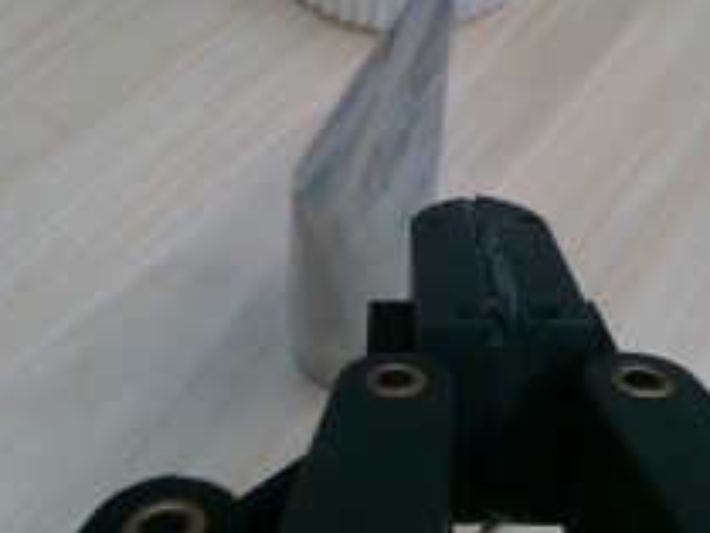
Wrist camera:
Q: Which is closer to the camera if you compare the spot at (5, 110) and the spot at (215, 385)?
A: The spot at (215, 385).
Q: Which is closer to the camera if you compare the spot at (569, 334) and the spot at (270, 337)?
A: The spot at (569, 334).
Q: please estimate depth for the spot at (151, 100)
A: 28.1 centimeters.
Q: Please report the distance between the lens and the spot at (185, 191).
A: 26.5 centimeters.
Q: What is the depth value of the spot at (592, 208)?
A: 27.1 centimeters.
